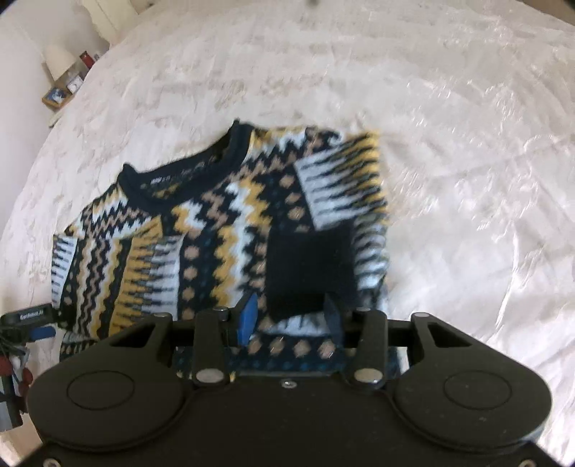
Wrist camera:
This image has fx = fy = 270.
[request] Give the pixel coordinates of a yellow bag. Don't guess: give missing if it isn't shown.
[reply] missing
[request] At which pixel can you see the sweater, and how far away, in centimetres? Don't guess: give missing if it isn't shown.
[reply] [223, 230], 22 centimetres
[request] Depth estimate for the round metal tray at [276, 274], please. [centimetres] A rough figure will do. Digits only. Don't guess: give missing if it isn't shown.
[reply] missing
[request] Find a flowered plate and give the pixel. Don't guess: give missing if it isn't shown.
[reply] missing
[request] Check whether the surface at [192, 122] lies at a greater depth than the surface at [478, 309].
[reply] Yes.
